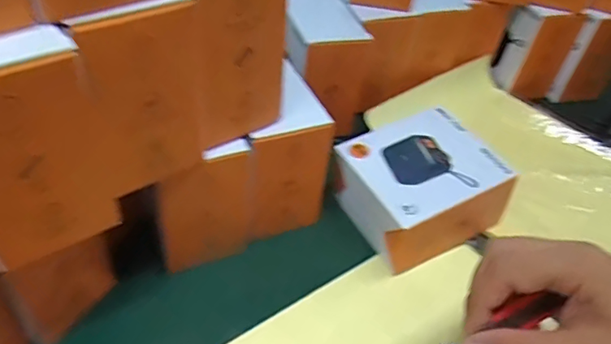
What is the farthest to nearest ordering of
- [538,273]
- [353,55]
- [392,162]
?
[353,55], [392,162], [538,273]

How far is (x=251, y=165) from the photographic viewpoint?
35.5 cm

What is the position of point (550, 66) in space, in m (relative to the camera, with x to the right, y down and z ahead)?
(0.285, -0.123, 0.596)

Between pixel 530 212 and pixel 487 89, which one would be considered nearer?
pixel 530 212

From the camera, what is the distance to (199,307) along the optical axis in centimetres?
43.8

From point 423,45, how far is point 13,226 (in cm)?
41.1

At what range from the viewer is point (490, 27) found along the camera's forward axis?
0.552m

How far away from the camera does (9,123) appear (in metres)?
0.208

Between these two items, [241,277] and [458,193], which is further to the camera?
[241,277]

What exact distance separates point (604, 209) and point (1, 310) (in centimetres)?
49.1

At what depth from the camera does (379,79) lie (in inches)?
20.08

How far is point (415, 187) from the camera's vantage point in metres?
0.394

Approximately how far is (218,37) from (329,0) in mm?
246

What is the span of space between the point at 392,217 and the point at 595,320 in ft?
0.501

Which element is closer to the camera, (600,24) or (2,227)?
(2,227)

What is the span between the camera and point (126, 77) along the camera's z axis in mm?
245

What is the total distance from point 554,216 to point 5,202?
0.436m

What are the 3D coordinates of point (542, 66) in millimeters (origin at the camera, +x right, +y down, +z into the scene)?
(277, -124, 599)

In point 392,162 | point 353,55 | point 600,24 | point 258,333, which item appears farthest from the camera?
point 600,24

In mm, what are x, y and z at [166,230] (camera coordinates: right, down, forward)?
(-96, 40, 354)

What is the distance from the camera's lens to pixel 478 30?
0.551m

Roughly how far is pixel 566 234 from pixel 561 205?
1.04 inches

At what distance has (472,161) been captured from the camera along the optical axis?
0.411 meters
